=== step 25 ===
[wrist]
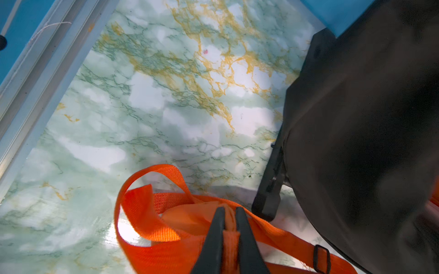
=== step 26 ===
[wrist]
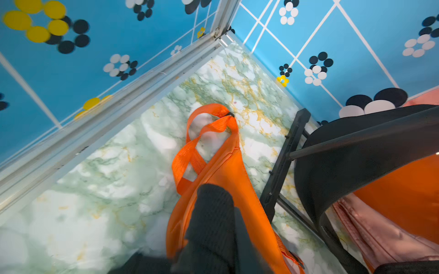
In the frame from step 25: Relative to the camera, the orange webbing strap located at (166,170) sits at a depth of 0.194 metres.
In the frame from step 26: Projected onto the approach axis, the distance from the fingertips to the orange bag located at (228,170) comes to 0.148 metres.
